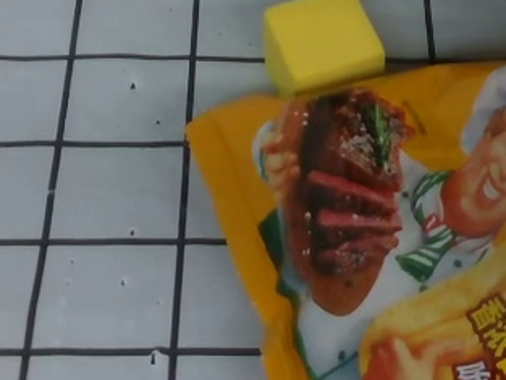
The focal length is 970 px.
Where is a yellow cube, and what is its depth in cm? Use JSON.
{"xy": [322, 38], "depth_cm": 36.1}
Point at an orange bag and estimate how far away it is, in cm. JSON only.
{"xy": [490, 191], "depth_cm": 29.3}
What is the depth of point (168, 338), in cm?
33.5
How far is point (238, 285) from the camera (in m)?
0.346
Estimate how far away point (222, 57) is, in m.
0.403
